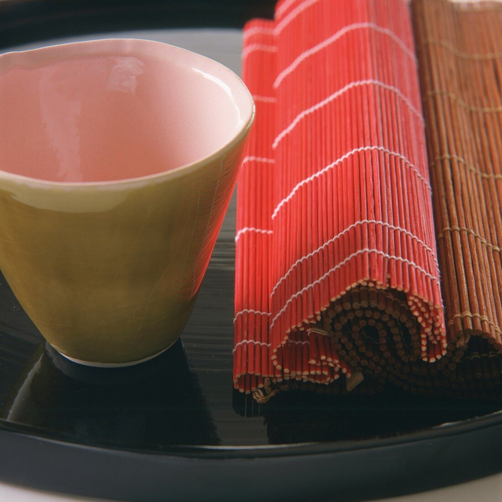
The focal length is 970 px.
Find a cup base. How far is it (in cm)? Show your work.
Position in the image: (114, 364)
Edges: (58, 352), (175, 342)
Apparent span = sqrt((175 - 58)^2 + (352 - 342)^2) = 117 px
Actual span: about 4.3 cm
Distance from the camera = focal length * actual span / apparent span = 970 * 4.3 / 117 = 35.6 cm
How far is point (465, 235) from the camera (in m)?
0.371
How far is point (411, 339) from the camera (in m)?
0.332
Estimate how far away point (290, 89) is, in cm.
44.3
